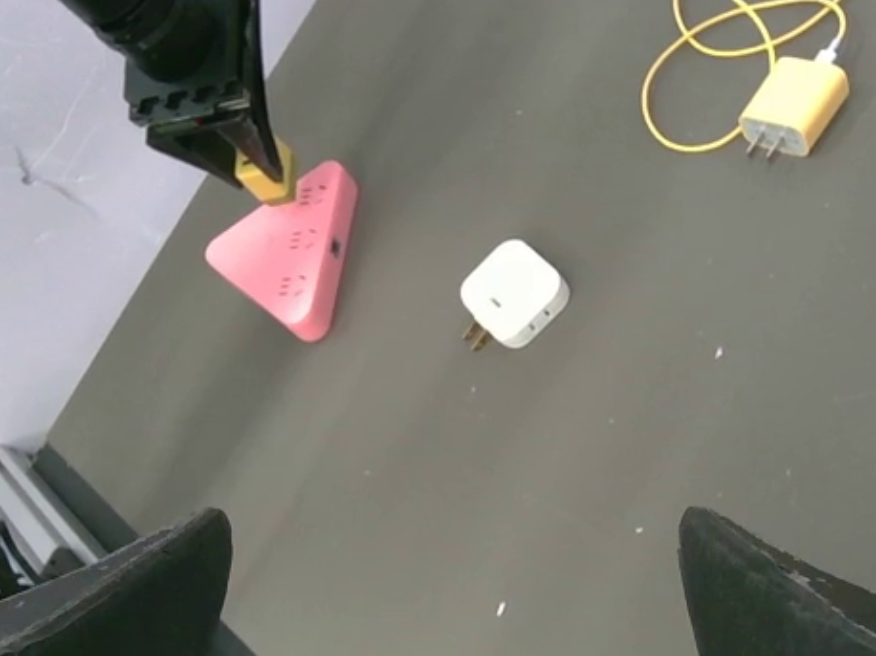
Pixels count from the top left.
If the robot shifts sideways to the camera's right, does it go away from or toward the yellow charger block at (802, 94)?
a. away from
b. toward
b. toward
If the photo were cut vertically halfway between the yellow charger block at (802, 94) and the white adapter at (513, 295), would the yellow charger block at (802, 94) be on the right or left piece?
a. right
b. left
a. right
